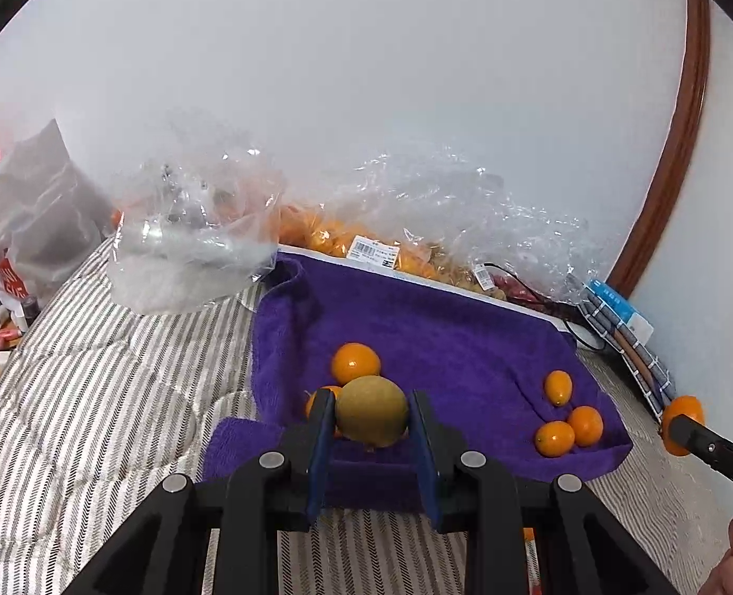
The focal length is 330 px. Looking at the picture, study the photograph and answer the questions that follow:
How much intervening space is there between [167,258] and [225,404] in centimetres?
10.8

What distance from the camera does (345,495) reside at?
14.4 centimetres

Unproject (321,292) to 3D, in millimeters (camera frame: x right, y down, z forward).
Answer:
(-41, -5, 298)

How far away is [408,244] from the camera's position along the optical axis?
42.0cm

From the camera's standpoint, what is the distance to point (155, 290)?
0.186 metres

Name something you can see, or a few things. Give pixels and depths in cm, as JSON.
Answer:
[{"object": "striped bed cover", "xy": [102, 404], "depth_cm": 14.6}, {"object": "small greenish-brown round fruit", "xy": [372, 410], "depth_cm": 10.7}, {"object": "purple towel", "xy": [445, 330], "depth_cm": 33.5}]

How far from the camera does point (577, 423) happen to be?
9.21 inches

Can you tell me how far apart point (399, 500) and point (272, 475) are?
113mm

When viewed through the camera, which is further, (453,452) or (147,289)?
(147,289)

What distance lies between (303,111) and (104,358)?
368 mm

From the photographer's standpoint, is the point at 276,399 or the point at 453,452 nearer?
the point at 453,452

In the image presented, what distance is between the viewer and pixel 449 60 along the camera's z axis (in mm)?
363

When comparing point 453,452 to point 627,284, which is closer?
point 453,452

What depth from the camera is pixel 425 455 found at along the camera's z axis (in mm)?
81

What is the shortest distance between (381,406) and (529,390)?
0.242 m

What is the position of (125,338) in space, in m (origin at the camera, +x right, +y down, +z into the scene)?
(-0.184, 0.029, 0.196)

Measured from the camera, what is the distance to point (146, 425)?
5.91 inches

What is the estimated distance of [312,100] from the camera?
37.0 cm
